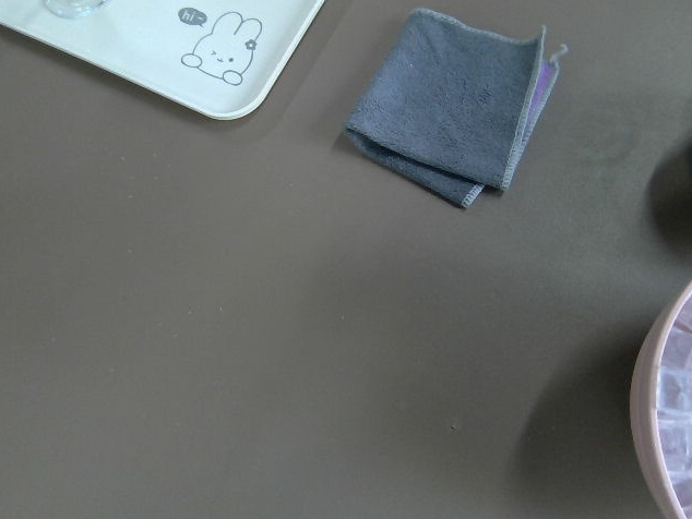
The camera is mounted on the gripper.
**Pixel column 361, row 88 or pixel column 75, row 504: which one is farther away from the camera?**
That would be pixel column 361, row 88.

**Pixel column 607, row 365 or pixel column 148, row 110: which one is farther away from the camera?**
That would be pixel column 148, row 110.

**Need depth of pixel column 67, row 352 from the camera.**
Roughly 14.5 inches from the viewpoint.

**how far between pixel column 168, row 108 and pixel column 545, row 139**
approx 11.7 inches

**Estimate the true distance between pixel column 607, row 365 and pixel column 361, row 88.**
approx 10.5 inches

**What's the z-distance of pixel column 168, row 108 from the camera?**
Roughly 16.3 inches from the viewpoint.

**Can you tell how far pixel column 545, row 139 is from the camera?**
Its depth is about 14.6 inches.

